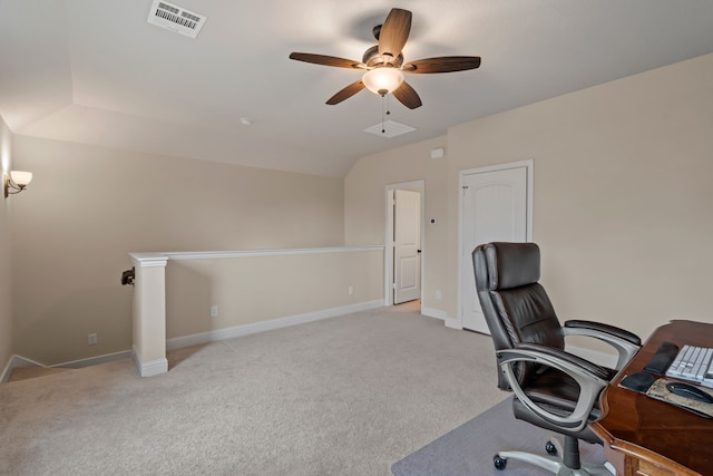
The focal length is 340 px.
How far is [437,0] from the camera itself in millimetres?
1996

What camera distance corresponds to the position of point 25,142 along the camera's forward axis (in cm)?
374

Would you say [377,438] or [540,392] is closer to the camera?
[540,392]

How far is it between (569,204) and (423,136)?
2168mm

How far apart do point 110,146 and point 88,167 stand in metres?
0.37

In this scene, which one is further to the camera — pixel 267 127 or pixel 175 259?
pixel 267 127

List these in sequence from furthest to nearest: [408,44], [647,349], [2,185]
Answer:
[2,185] → [408,44] → [647,349]

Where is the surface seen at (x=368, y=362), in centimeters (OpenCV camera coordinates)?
(11, 120, 325)

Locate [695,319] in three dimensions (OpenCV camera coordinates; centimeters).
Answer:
(271, 65, 270)

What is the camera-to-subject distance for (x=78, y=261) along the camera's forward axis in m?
4.06

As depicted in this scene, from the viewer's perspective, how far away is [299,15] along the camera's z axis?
2.13m

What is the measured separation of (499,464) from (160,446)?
6.30 feet

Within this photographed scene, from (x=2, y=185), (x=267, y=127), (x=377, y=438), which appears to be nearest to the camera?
(x=377, y=438)

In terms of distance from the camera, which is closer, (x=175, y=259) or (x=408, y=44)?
(x=408, y=44)

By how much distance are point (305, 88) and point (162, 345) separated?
270cm

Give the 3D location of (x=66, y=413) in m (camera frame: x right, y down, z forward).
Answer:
(-2.01, 1.21, 2.34)

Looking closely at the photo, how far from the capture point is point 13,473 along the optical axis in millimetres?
1759

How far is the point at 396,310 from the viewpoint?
5.36 m

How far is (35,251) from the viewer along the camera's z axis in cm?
379

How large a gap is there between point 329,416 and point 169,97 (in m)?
3.29

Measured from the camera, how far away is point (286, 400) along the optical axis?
2537mm

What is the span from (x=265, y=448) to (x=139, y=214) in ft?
12.3

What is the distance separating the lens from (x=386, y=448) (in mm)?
1978
